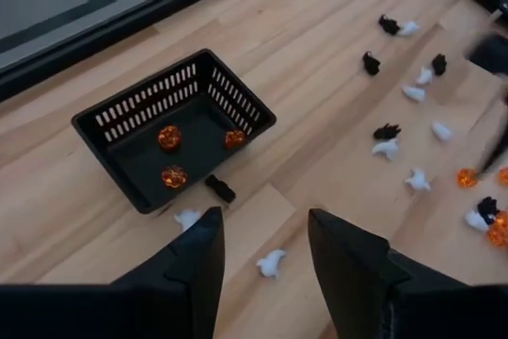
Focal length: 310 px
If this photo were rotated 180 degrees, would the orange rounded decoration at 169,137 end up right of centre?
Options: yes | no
yes
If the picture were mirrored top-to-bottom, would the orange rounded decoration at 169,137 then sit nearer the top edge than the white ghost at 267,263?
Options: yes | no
no
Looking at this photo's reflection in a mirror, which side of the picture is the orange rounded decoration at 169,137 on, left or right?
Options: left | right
right
